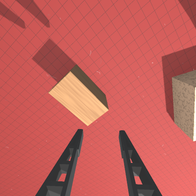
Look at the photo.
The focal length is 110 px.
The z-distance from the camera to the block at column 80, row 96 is 19.3 centimeters.
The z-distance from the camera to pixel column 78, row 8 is 20.0 centimeters.
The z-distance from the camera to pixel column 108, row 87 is 26.3 centimeters.
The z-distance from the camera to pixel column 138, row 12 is 20.4 centimeters.
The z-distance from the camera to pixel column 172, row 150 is 35.7 centimeters.
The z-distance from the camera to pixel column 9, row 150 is 33.7 centimeters.
